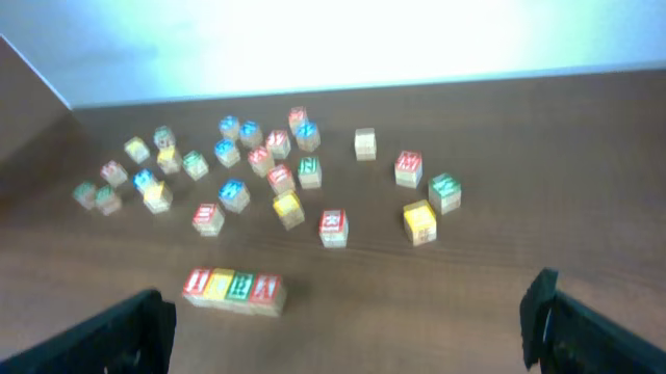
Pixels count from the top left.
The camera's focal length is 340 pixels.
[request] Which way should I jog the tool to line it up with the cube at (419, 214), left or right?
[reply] Right
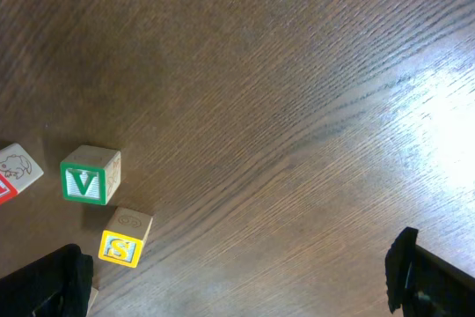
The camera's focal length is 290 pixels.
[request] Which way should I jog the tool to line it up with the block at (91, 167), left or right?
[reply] Left
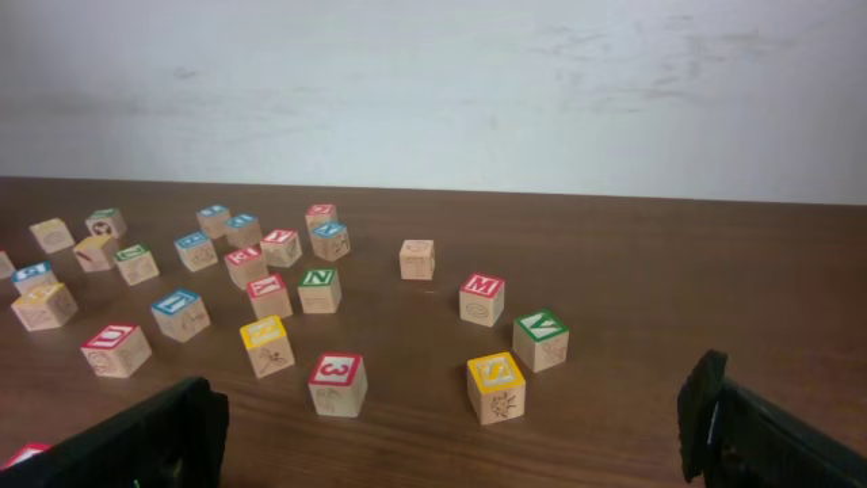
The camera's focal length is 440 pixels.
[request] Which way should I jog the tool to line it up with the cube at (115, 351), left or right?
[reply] Left
